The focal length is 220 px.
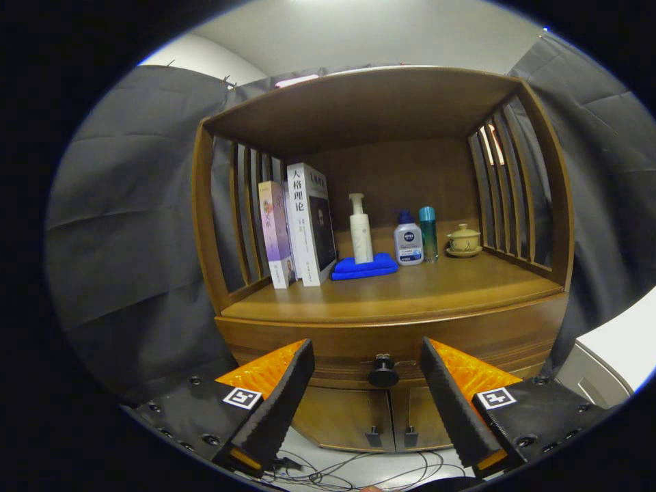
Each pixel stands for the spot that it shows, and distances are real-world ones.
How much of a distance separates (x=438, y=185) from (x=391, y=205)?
0.143m

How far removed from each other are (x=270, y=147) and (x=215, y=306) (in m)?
0.436

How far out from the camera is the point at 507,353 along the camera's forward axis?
0.198m

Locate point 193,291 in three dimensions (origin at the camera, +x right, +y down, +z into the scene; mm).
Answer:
(-537, 190, 748)

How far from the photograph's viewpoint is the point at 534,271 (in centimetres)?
25.1

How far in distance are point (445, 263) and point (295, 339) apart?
0.353 metres

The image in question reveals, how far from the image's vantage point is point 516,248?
0.311 metres

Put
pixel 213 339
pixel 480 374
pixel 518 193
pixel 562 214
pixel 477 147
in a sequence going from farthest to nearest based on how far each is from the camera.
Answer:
pixel 213 339 > pixel 477 147 > pixel 518 193 > pixel 562 214 > pixel 480 374

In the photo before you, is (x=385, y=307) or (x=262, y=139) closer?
(x=385, y=307)

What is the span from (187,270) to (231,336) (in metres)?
0.591

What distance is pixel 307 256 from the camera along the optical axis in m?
0.425

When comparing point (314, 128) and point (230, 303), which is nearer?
point (230, 303)

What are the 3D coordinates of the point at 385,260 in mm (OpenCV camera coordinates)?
(118, 33, 450)

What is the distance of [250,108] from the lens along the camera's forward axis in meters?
0.306

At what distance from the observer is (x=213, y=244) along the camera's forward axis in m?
0.347

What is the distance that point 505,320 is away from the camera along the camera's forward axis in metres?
0.197

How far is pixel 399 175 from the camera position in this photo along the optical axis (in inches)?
21.41
